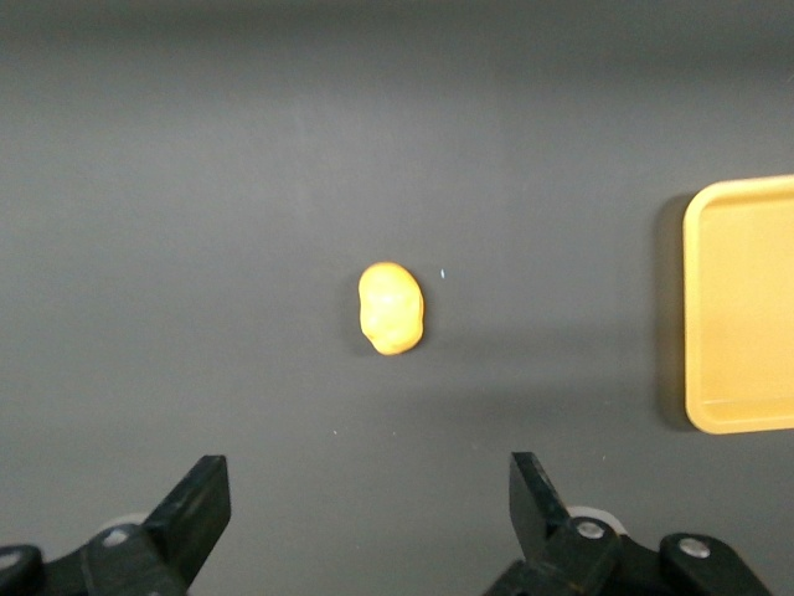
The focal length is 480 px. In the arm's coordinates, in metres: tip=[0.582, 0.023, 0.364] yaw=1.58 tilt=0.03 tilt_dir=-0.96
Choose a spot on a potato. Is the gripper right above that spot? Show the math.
Potato: at (391, 309)
Going straight down, the gripper lands at: (399, 331)
Gap right in the picture ≈ -0.008 m
Gap up in the picture ≈ 0.022 m
Picture right, in the arm's axes = (cos(yaw), sin(yaw)) = (cos(1.58), sin(1.58)) = (-0.009, 1.000)
Picture up, in the arm's axes = (-sin(yaw), cos(yaw)) = (-1.000, -0.009)
Move = gap right × picture right + gap up × picture up = -0.008 × (-0.009, 1.000) + 0.022 × (-1.000, -0.009) = (-0.022, -0.008) m
Goal = tip + move = (0.582, 0.023) + (-0.022, -0.008) = (0.560, 0.015) m
Length of the move = √((-0.022)² + (-0.008)²) = 0.023 m
Lined up (within 0.02 m)? 0.023 ≥ 0.02, so no
